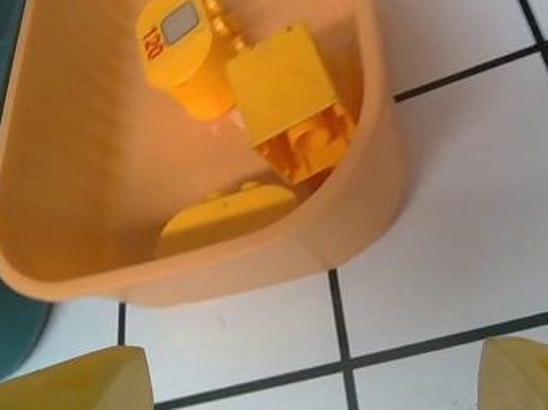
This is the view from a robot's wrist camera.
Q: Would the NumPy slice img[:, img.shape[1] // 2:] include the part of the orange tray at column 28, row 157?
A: no
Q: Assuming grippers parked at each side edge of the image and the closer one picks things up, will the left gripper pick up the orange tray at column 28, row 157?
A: yes
